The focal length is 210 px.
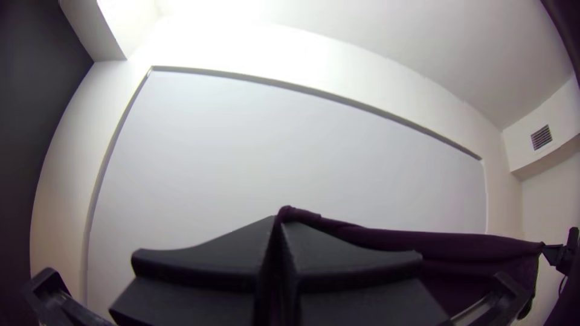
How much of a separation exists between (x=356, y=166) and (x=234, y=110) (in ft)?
1.558

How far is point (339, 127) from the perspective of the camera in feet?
2.365

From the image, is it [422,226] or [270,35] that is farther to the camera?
[270,35]

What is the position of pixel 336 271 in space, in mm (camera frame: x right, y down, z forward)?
(13, 22, 39)

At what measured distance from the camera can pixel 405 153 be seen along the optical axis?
2.309 ft

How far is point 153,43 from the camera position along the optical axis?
33.07 inches

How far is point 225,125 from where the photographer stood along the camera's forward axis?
70.6 centimetres

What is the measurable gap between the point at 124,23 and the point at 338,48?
3.669 ft

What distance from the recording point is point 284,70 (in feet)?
2.604

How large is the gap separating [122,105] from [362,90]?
1.055 metres

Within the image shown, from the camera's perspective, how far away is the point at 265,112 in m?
0.727

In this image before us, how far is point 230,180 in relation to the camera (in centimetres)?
65.1

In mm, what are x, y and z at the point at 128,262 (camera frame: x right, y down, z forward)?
(-519, 340, 547)

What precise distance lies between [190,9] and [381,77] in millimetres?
1095

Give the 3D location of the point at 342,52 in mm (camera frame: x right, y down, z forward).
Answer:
(326, -555, 859)

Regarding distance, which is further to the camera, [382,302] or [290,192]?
[290,192]

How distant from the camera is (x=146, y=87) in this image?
75.1cm

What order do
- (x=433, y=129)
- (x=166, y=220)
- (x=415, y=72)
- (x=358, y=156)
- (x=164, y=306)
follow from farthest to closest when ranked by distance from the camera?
(x=415, y=72)
(x=433, y=129)
(x=358, y=156)
(x=166, y=220)
(x=164, y=306)

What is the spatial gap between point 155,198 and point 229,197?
26.6 cm

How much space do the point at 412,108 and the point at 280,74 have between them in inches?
24.49

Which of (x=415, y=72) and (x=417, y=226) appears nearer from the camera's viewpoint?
(x=417, y=226)

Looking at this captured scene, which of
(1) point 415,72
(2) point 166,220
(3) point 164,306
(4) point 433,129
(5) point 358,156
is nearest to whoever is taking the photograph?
(3) point 164,306

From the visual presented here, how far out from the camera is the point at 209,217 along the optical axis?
2.019 feet
